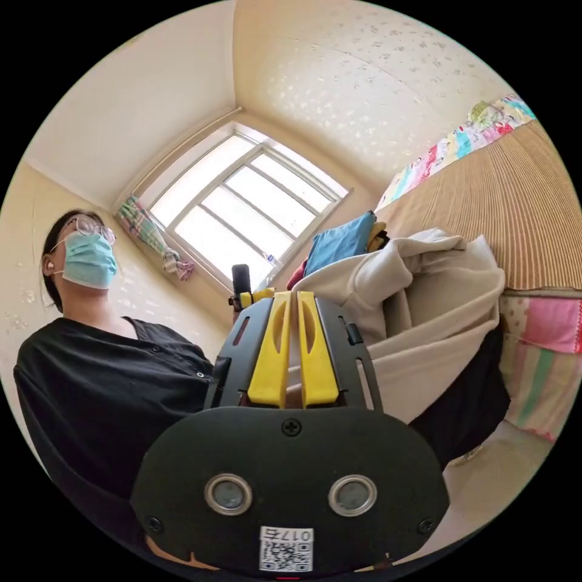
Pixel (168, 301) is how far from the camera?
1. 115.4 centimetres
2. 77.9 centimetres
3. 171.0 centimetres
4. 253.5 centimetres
1
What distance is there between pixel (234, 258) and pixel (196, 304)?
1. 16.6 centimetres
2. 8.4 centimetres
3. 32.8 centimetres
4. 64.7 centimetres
4
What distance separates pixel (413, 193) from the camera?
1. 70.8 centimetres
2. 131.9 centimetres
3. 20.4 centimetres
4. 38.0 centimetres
1
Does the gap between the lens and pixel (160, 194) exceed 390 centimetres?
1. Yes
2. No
2
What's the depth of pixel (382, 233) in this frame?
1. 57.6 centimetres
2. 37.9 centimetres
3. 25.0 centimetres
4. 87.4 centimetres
1
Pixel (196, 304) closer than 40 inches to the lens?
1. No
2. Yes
1
